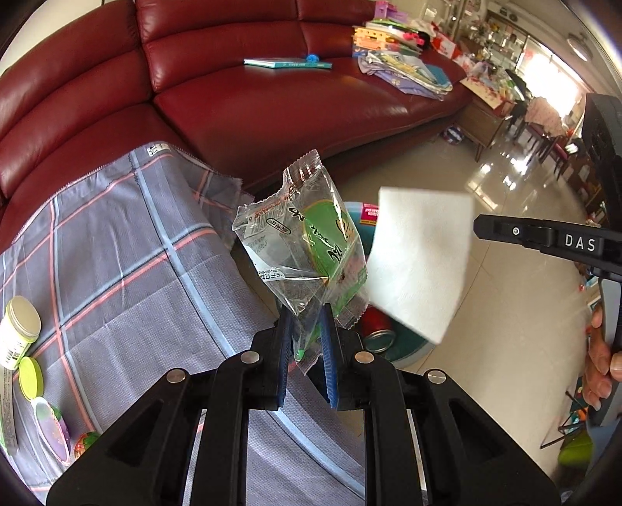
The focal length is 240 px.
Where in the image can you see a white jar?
[20, 331]

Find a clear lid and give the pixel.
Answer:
(51, 428)

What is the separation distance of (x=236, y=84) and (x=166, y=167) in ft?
1.622

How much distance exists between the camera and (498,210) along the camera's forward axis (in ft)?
3.614

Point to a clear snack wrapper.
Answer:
(301, 241)

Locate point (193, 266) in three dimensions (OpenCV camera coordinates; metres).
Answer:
(-0.099, 0.011, 0.198)

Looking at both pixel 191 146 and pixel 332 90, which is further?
pixel 332 90

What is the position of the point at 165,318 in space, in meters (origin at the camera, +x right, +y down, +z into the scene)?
(-0.117, 0.054, 0.172)

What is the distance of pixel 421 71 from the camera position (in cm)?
67.7

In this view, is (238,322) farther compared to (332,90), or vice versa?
(332,90)

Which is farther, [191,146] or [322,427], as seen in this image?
[191,146]

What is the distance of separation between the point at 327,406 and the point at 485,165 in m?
2.010

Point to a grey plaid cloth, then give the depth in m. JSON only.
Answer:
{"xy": [117, 265], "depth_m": 0.188}

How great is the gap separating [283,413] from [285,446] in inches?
1.08

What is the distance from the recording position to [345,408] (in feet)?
0.215

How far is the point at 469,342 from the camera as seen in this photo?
26.81 inches

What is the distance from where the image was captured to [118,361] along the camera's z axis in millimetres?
144

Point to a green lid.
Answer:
(31, 378)

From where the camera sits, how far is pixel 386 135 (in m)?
0.700

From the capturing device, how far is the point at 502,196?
1.198 metres

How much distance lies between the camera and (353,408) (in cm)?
6.5

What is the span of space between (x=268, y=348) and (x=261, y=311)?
0.359ft
